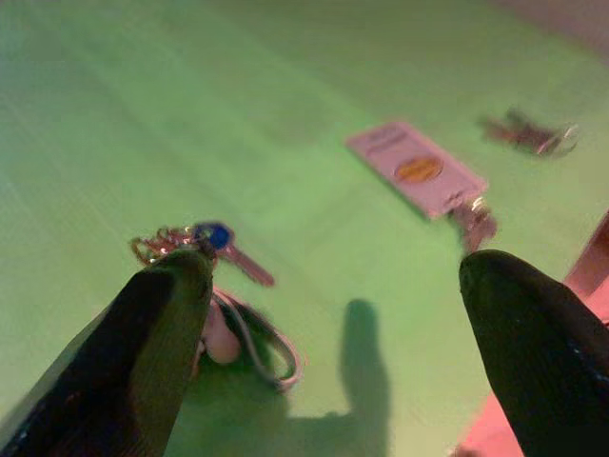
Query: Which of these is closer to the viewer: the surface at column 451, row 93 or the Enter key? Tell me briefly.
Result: I don't see any Enter key in this image.
Query: Find the blue-headed key and give the pixel.
Result: column 214, row 238
